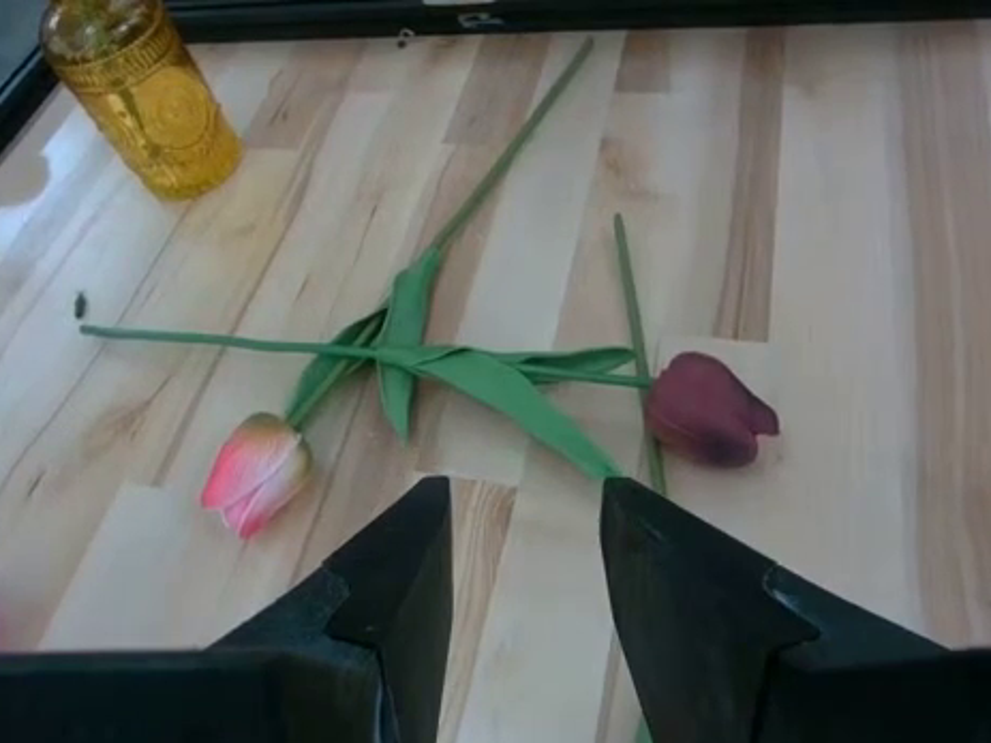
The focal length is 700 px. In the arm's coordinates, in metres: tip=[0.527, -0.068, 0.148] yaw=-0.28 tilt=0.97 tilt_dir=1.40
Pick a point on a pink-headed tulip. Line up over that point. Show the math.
Pink-headed tulip: pixel (257, 472)
Where the gripper would land: (569, 702)
Offset right in the image ≈ -0.109 m
Offset up in the image ≈ 0.080 m
Image right, in the arm's axes = (cos(yaw), sin(yaw)) = (cos(-0.28), sin(-0.28)) = (0.961, -0.276)
Image up, in the arm's axes = (-sin(yaw), cos(yaw)) = (0.276, 0.961)
Move = offset right × image right + offset up × image up = -0.109 × (0.961, -0.276) + 0.080 × (0.276, 0.961) = (-0.083, 0.107) m
Goal = tip + move = (0.527, -0.068) + (-0.083, 0.107) = (0.444, 0.039) m
Distance to move = √((-0.083)² + 0.107²) = 0.135 m
Lined up before moving (within 0.02 m)? 0.135 ≥ 0.02, so no
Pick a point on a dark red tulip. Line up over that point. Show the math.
Dark red tulip: pixel (711, 407)
Where the gripper would land: (569, 702)
Offset right in the image ≈ 0.059 m
Offset up in the image ≈ 0.088 m
Image right, in the arm's axes = (cos(yaw), sin(yaw)) = (cos(-0.28), sin(-0.28)) = (0.961, -0.276)
Image up, in the arm's axes = (-sin(yaw), cos(yaw)) = (0.276, 0.961)
Move = offset right × image right + offset up × image up = 0.059 × (0.961, -0.276) + 0.088 × (0.276, 0.961) = (0.081, 0.068) m
Goal = tip + move = (0.527, -0.068) + (0.081, 0.068) = (0.608, 0.000) m
Distance to move = √(0.081² + 0.068²) = 0.106 m
Lined up before moving (within 0.02 m)? 0.106 ≥ 0.02, so no
